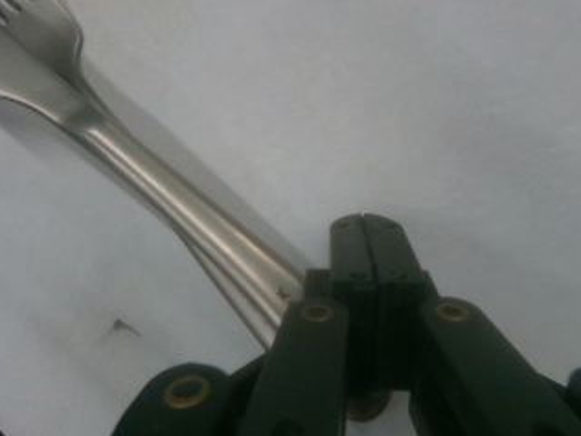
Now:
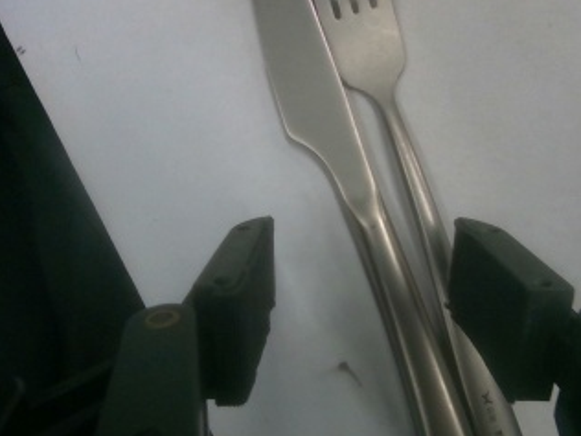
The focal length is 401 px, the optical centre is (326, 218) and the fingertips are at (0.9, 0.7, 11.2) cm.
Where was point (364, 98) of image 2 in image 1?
[50, 67]
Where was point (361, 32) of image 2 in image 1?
[31, 20]
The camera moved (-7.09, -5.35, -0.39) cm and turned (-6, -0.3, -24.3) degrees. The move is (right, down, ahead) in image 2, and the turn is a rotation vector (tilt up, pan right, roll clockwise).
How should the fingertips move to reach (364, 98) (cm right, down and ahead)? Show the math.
Match in image 1: (50, 67)
Lens distortion: small
Corrected for the turn = (50, 67) rotated by (6, 0.3, 24.3) degrees = (137, -90)
Disparity in x = 137 - 364 = -227 px
Pixels from centre = 137 - 326 = -189 px
Depth = (focal length * move right - pixels from centre * move ahead) / disparity = (401 * (-7.09) - (-189) * (-0.39)) / (-227) = (-2843.09 - 73.71) / (-227) = -2916.8 / (-227) = 12.8 cm
Right of the camera = (x - centre x) * depth / focal length = (364 - 326) * 12.8 / 401 = 1.2 cm
Down from the camera = (y - centre y) * depth / focal length = (98 - 218) * 12.8 / 401 = -3.8 cm
Offset = (right, down, depth) - fingertips = (1.2, -3.8, 12.8) - (0.9, 0.7, 11.2) = (0.3, -4.5, 1.6) cm
Between the fingers? no
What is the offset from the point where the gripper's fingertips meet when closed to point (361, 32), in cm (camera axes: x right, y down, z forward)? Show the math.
Match in image 1: (31, 20)
Lens distortion: small
Corrected for the turn = (31, 20) rotated by (6, 0.3, 24.3) degrees = (136, -148)
Disparity in x = 136 - 361 = -225 px
Pixels from centre = 136 - 326 = -190 px
Depth = (focal length * move right - pixels from centre * move ahead) / disparity = (401 * (-7.09) - (-190) * (-0.39)) / (-225) = (-2843.09 - 74.1) / (-225) = -2917.19 / (-225) = 13.0 cm
Right of the camera = (x - centre x) * depth / focal length = (361 - 326) * 13.0 / 401 = 1.1 cm
Down from the camera = (y - centre y) * depth / focal length = (32 - 218) * 13.0 / 401 = -6.0 cm
Offset = (right, down, depth) - fingertips = (1.1, -6.0, 13.0) - (0.9, 0.7, 11.2) = (0.2, -6.7, 1.8) cm
Between the fingers? no
